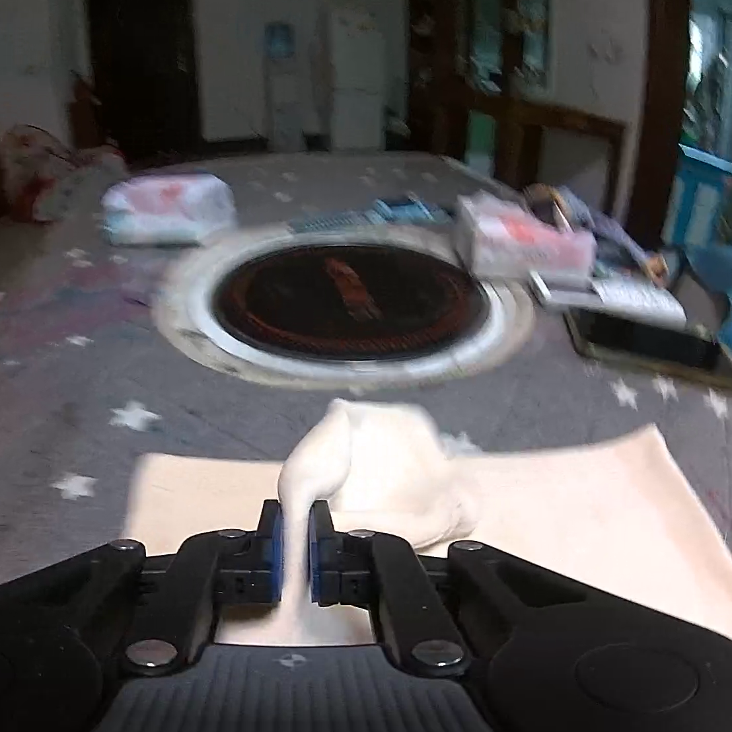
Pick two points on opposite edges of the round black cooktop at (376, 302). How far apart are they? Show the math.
Physical span ≈ 22.6 cm
Endpoints: (214, 302), (487, 302)
Apparent span = 487 - 214 = 273 px
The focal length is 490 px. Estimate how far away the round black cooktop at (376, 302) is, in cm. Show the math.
Depth = focal length * physical span / apparent span = 490 * 22.6 / 273 = 40.6 cm
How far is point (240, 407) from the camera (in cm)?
28.0
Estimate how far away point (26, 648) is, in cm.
5.6
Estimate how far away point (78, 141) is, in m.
3.45
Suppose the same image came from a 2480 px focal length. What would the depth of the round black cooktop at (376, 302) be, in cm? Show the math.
Depth = focal length * physical span / apparent span = 2480 * 22.6 / 273 = 205.3 cm
